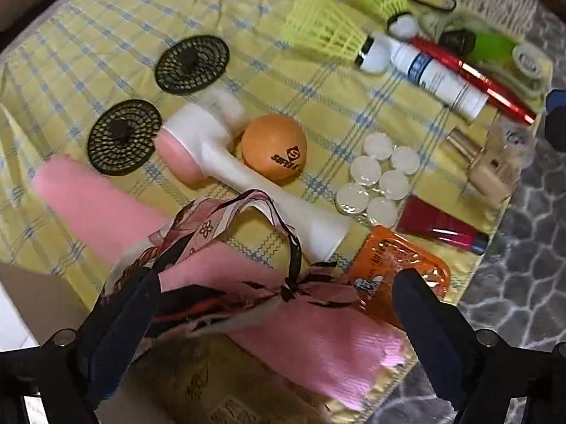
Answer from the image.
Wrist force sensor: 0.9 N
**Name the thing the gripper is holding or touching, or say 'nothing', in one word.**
Scarf

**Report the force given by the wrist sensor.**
The wrist sensor reads a force of 0.9 N.

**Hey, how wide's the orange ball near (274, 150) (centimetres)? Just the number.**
4.0

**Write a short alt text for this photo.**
Assorted small items, including an orange ball and a patterned scarf, lie on a yellow checked cloth beneath a robot gripper.

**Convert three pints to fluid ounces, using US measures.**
Three US pints equal 48 US fluid ounces.

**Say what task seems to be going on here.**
A gripper seems to be reaching for or handling a patterned scarf among scattered household items.

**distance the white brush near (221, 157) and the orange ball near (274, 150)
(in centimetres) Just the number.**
3.1

